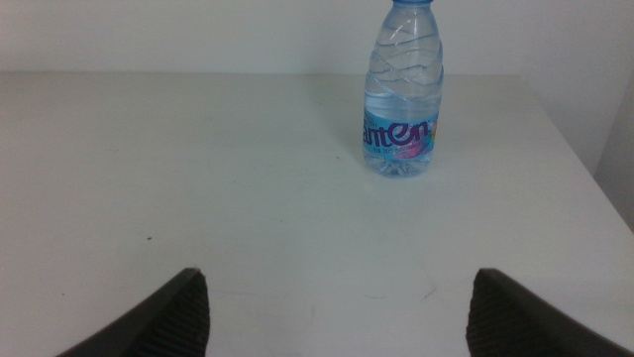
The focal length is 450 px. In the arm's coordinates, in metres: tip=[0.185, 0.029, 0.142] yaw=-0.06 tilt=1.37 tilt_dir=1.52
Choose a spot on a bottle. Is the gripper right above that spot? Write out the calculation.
Bottle: pixel (403, 78)
Going straight down, the gripper lands: below the picture
Offset right in the picture: about 0.059 m
Offset up in the picture: about 0.258 m
Picture right, in the arm's axes = (cos(yaw), sin(yaw)) = (cos(-0.06), sin(-0.06)) = (0.998, -0.060)
Picture up, in the arm's axes = (-sin(yaw), cos(yaw)) = (0.060, 0.998)
Move = offset right * picture right + offset up * picture up = 0.059 * (0.998, -0.060) + 0.258 * (0.060, 0.998) = (0.074, 0.254) m
Target = tip + move = (0.185, 0.029) + (0.074, 0.254) = (0.259, 0.283) m
Length of the move = sqrt(0.074^2 + 0.254^2) = 0.265 m
Lined up (within 0.02 m)? 0.265 >= 0.02, so no
